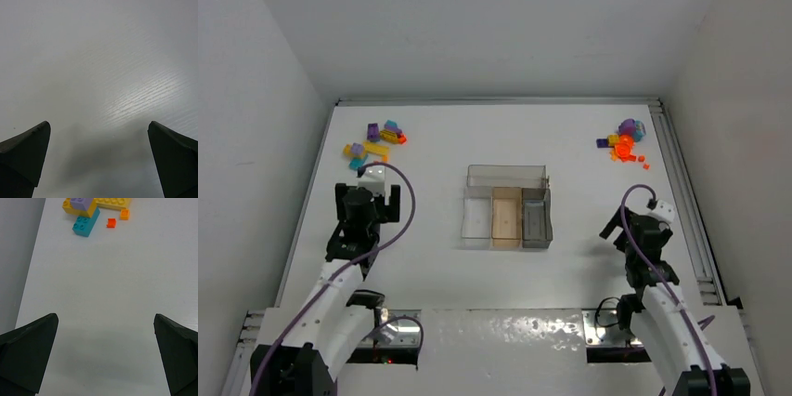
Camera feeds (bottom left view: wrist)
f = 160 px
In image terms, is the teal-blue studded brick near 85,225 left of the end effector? Yep
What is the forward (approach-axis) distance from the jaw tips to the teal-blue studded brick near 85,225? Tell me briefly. 23.6 centimeters forward.
